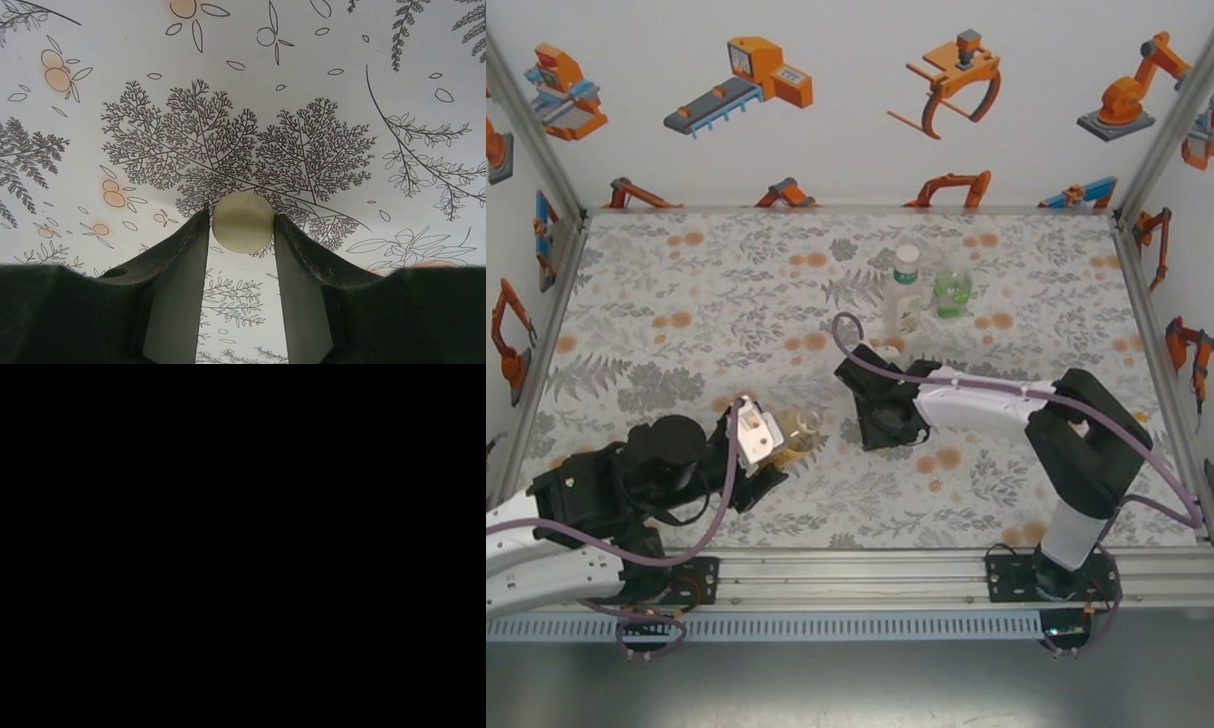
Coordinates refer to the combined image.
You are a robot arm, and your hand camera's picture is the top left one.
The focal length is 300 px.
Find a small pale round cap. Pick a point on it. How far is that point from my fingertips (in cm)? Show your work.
Where the fingertips would meet: at (241, 219), depth: about 14.9 cm
Small pale round cap: at (243, 221), depth: about 13.7 cm
Ahead = object depth - fingertip depth = 13.7 - 14.9 = -1.2 cm
Right of the fingertips: about 0.1 cm
Down from the fingertips: about 0.0 cm
Straight-line distance = sqrt(ahead^2 + right^2 + down^2) = sqrt((-1.2)^2 + 0.1^2 + 0.0^2) = 1.2 cm
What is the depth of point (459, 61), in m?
0.109
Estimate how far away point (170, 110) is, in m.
0.126
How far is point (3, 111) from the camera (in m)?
0.131
